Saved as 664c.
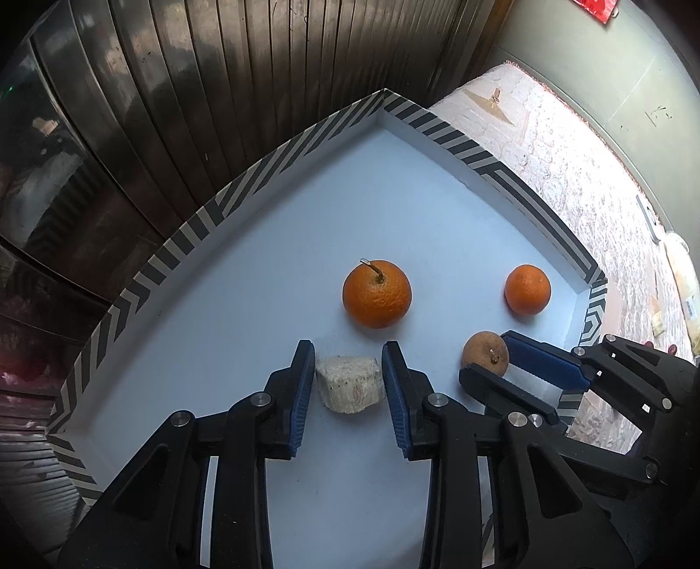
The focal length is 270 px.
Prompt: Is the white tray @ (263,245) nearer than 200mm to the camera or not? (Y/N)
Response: Y

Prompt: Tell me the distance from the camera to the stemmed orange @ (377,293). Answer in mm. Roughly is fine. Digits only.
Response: 114

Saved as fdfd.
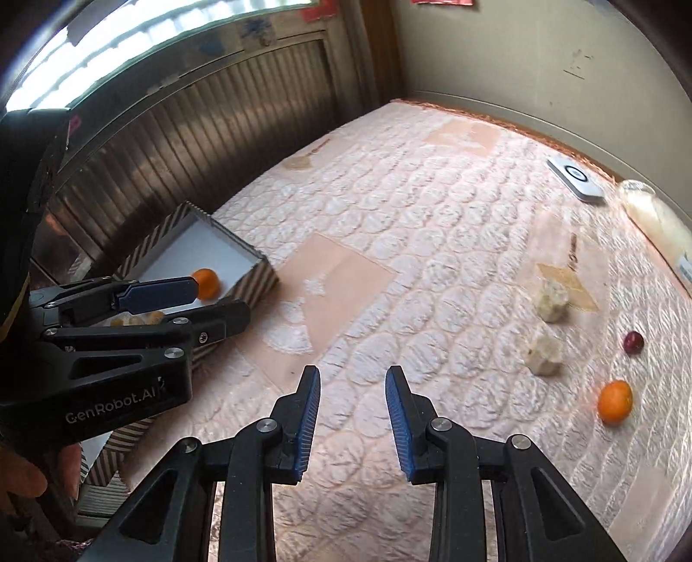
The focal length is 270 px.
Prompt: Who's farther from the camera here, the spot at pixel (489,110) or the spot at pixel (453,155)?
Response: spot at pixel (489,110)

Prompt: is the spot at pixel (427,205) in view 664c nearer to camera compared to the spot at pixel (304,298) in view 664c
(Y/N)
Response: N

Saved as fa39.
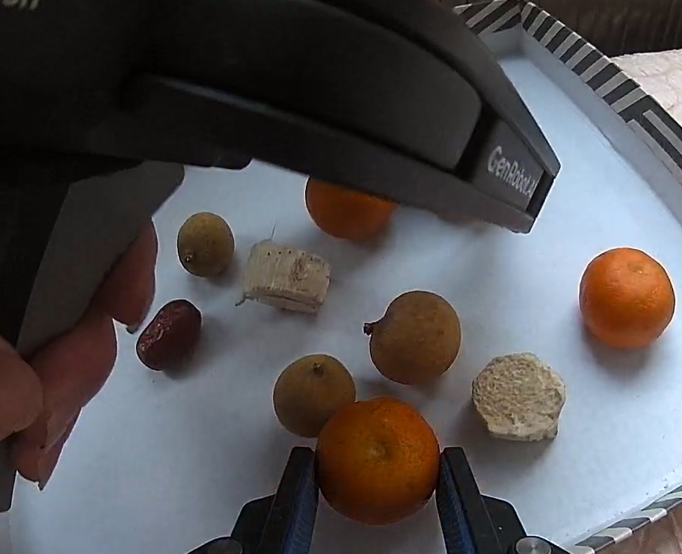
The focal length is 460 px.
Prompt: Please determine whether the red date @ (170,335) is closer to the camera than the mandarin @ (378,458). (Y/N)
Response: N

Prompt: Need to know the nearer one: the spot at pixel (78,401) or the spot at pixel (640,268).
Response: spot at pixel (78,401)

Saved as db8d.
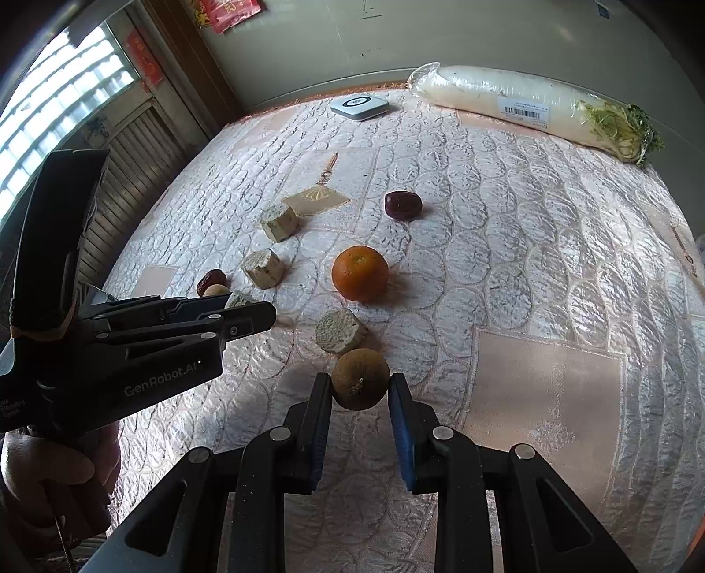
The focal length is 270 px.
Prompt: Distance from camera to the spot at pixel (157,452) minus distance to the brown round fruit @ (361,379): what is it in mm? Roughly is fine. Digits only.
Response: 48

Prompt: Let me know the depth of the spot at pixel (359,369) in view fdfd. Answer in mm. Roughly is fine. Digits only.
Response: 187

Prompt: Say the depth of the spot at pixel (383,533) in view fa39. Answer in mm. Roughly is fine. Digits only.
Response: 120

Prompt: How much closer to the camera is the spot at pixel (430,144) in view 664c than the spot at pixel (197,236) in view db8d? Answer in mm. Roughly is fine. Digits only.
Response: 100

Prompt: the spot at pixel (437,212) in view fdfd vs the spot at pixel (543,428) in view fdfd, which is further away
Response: spot at pixel (437,212) in view fdfd

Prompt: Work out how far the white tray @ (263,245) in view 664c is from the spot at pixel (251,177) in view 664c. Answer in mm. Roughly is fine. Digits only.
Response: 40

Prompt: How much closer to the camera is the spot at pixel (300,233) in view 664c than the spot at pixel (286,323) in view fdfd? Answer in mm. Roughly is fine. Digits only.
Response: 65

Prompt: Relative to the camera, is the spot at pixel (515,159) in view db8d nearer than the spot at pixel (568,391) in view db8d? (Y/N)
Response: N

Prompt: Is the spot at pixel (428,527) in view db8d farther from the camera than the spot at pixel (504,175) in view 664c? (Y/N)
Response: N

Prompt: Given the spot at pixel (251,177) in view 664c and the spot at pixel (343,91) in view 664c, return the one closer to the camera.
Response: spot at pixel (251,177) in view 664c

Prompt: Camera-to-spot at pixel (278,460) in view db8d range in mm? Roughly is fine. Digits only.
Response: 69

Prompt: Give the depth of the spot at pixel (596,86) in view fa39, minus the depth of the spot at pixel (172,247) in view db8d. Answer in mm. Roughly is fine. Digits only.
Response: -114

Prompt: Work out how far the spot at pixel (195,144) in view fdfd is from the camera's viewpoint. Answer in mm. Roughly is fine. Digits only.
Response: 344

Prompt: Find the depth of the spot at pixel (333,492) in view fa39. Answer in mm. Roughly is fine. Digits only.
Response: 107

